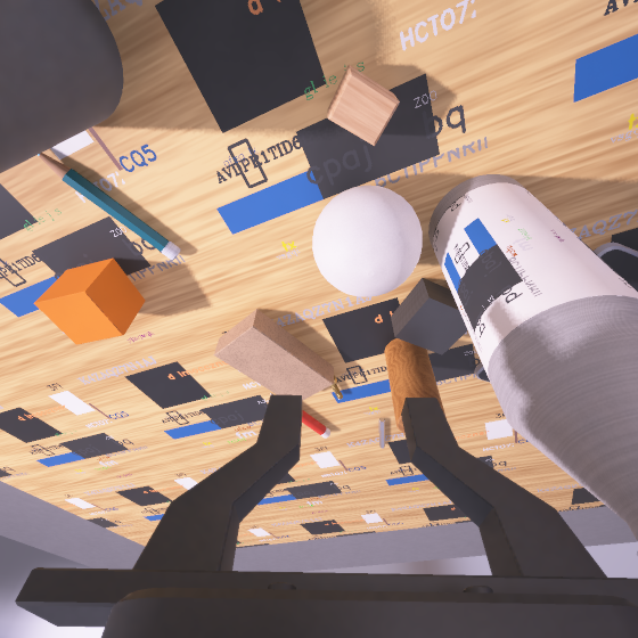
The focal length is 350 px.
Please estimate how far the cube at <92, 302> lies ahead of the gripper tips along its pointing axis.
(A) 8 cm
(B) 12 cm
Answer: (B)
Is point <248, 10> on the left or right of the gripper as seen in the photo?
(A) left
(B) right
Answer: (A)
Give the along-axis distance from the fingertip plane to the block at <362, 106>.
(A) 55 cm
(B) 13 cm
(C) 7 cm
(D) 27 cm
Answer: (B)
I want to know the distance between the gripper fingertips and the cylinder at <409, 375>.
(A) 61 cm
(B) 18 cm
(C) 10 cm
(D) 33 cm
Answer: (B)
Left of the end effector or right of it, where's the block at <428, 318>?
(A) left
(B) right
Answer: (B)
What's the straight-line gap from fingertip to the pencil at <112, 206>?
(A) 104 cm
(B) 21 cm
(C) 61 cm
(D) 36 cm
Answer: (B)
